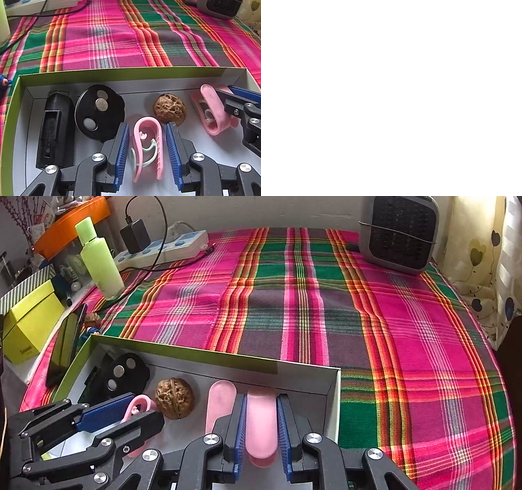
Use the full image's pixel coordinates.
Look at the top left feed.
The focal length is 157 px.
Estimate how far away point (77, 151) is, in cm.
10.9
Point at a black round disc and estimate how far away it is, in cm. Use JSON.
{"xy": [99, 113], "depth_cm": 11.2}
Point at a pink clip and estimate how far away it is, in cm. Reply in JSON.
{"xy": [147, 143], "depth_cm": 11.5}
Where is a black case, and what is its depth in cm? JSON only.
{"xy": [54, 128], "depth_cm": 9.7}
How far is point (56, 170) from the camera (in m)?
0.062
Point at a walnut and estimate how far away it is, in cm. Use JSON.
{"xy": [170, 108], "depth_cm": 12.2}
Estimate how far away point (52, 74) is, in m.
0.111
